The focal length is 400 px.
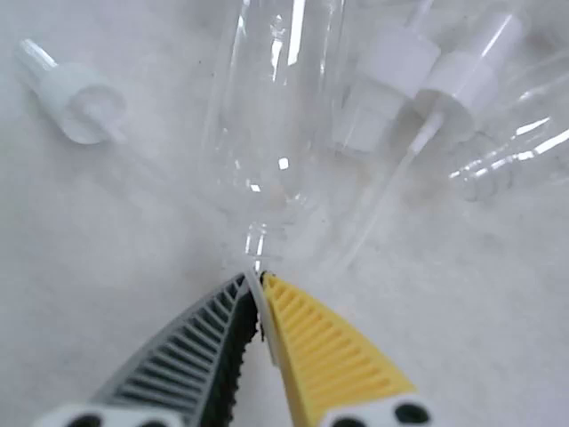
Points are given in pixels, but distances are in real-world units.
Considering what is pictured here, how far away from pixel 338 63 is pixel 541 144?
3.07 inches

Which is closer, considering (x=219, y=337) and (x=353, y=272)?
(x=219, y=337)

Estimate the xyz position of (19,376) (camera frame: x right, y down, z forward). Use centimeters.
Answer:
(-9.5, 5.8, 14.3)

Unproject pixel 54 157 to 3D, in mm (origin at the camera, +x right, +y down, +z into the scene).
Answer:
(-89, -22, 156)

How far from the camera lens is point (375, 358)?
9.4 centimetres

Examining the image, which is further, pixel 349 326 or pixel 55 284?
pixel 55 284

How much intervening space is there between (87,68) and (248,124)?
6.3cm

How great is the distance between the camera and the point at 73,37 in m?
0.163

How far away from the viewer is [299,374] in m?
0.091

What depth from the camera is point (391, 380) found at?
0.287 ft

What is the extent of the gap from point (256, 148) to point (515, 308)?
0.105 meters

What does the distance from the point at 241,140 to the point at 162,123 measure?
32mm

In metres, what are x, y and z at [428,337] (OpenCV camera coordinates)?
(0.048, 0.041, 0.135)

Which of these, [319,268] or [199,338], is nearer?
[199,338]

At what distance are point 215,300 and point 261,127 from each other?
0.069 metres

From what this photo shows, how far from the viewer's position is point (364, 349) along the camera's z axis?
0.320 feet

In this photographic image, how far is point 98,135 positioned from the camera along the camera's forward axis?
152 mm

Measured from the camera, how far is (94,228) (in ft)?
0.492

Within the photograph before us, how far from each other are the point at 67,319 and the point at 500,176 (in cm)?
16.2

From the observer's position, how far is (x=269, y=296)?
0.391 ft

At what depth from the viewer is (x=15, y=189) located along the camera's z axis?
155 millimetres
